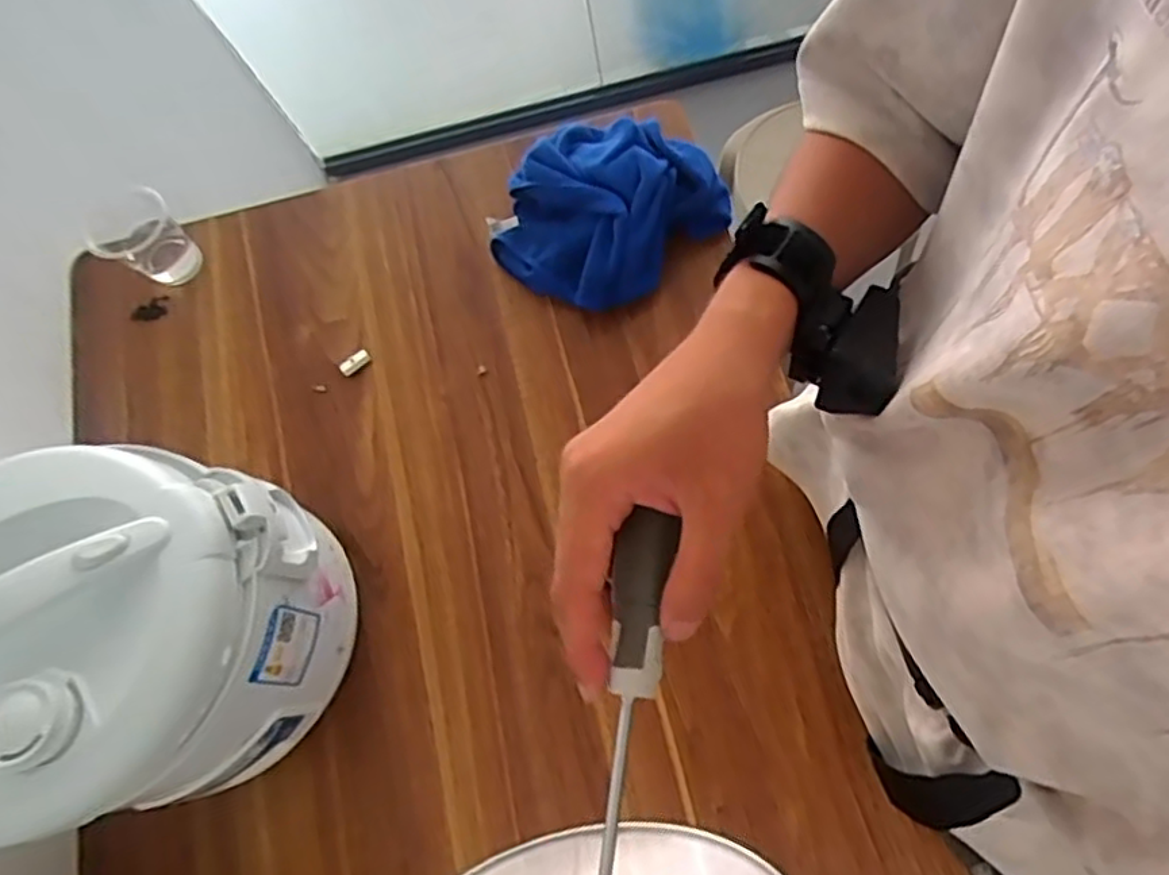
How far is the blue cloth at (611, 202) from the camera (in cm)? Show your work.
Endpoints: (498, 230), (729, 230)
True size ≈ 21.6 cm
Size in pixels = 729 − 498 = 231 px
Focal length ≈ 770 px
Distance from the camera = focal length × true size ÷ size in pixels = 770 × 21.6 ÷ 231 = 72.0 cm
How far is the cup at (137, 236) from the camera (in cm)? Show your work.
Endpoints: (113, 195), (179, 286)
True size ≈ 10.5 cm
Size in pixels = √((179 − 113)² + (286 − 195)²) = 112 px
Distance from the camera = focal length × true size ÷ size in pixels = 770 × 10.5 ÷ 112 = 72.2 cm
